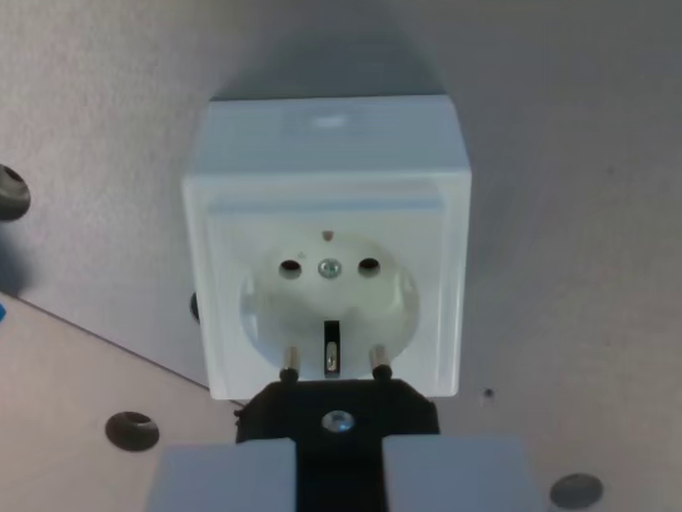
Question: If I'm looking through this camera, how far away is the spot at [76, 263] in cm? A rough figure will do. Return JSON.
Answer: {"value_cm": 22}

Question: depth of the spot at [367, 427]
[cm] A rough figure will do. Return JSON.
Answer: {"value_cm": 11}

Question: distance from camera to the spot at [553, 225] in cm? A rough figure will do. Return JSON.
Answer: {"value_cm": 21}

